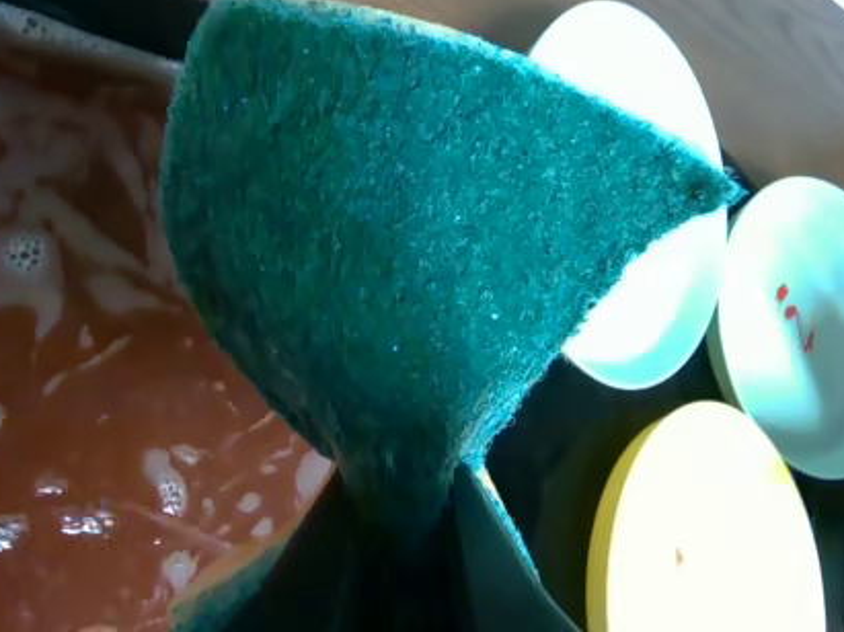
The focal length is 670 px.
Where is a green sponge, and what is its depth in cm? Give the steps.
Location: (417, 200)
Edge pixels: (236, 359), (514, 54)
Apparent size = sqrt((514 - 236)^2 + (359 - 54)^2) = 413 px
Physical size: about 5.1 cm
Distance = focal length * physical size / apparent size = 670 * 5.1 / 413 = 8.3 cm
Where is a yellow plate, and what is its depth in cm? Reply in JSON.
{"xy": [705, 563], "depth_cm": 34.3}
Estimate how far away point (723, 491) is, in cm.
36.2
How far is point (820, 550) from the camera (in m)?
0.412
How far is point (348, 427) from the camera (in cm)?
8.1
